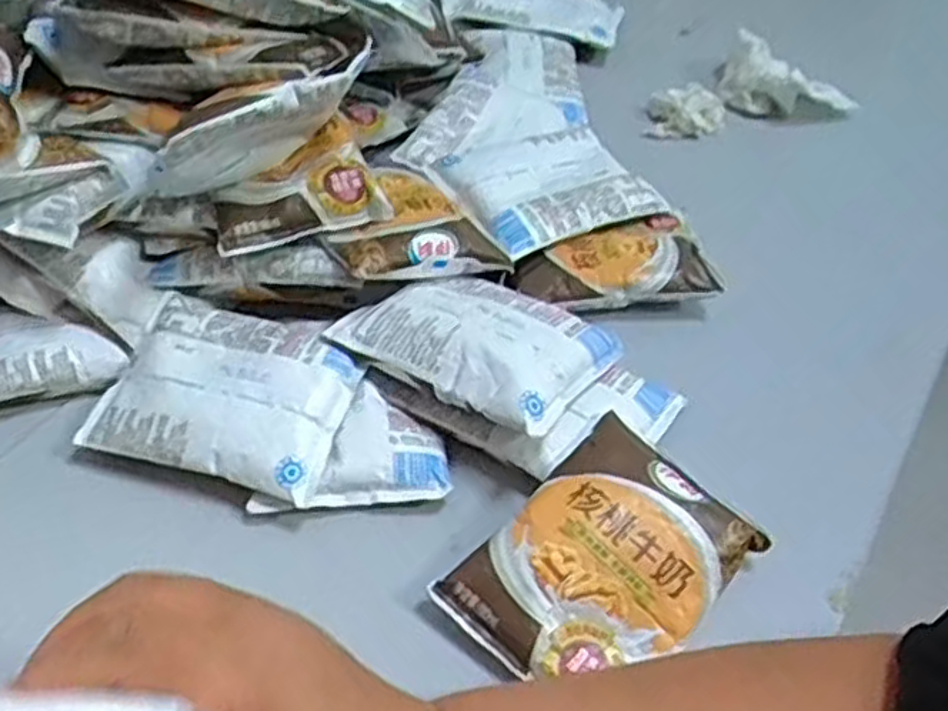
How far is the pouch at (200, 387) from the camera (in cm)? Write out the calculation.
Opposite edges: (94, 405), (326, 467)
Real size ≈ 12.3 cm
Apparent size = √((326 − 94)² + (467 − 405)²) = 240 px
Focal length ≈ 930 px
Depth = focal length × real size ÷ apparent size = 930 × 12.3 ÷ 240 = 47.7 cm
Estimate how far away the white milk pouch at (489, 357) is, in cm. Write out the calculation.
Opposite edges: (323, 335), (621, 355)
Real size ≈ 15.4 cm
Apparent size = √((621 − 323)² + (355 − 335)²) = 299 px
Depth = focal length × real size ÷ apparent size = 930 × 15.4 ÷ 299 = 47.9 cm
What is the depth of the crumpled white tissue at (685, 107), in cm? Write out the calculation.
Opposite edges: (644, 111), (726, 111)
Real size ≈ 6.0 cm
Apparent size = 726 − 644 = 82 px
Depth = focal length × real size ÷ apparent size = 930 × 6.0 ÷ 82 = 68.0 cm
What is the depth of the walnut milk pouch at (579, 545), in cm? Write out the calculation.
Opposite edges: (688, 474), (506, 670)
Real size ≈ 11.9 cm
Apparent size = √((688 − 506)² + (670 − 474)²) = 267 px
Depth = focal length × real size ÷ apparent size = 930 × 11.9 ÷ 267 = 41.4 cm
